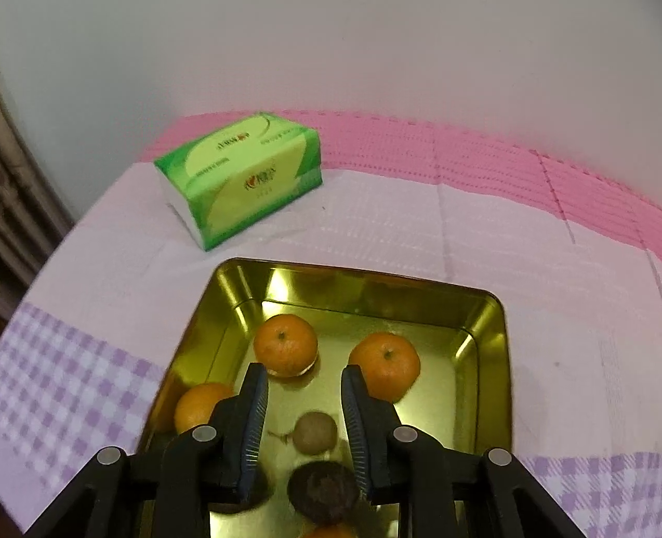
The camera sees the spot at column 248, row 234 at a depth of 10.7 inches.
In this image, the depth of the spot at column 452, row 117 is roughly 15.1 inches.
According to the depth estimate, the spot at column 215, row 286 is 7.3 inches from the camera.
